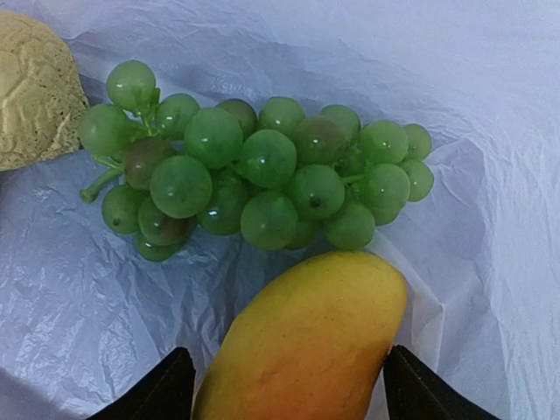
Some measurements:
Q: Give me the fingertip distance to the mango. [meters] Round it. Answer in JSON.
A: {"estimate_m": 0.02}
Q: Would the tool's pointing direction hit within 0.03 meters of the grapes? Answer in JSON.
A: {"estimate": false}
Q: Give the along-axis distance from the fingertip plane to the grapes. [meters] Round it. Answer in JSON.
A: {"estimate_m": 0.02}
